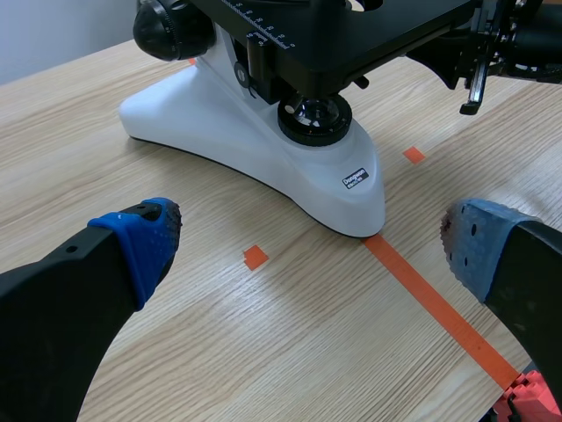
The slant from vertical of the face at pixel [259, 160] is 9°.
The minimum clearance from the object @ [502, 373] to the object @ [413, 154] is 4.3 in.
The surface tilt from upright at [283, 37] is 86°.
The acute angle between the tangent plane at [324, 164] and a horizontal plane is 28°.
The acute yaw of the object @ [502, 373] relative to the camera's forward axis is 38°.
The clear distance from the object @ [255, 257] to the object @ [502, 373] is 3.6 in.
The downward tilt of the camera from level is 57°.
